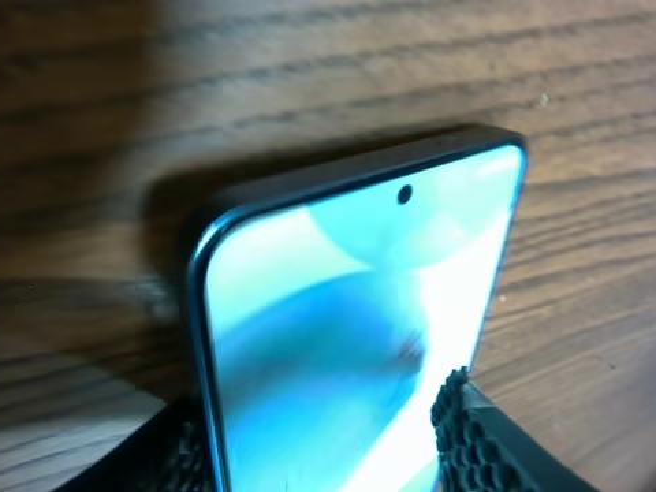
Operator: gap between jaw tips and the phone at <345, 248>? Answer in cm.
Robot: 3.9
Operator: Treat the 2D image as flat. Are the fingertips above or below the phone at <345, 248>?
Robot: below
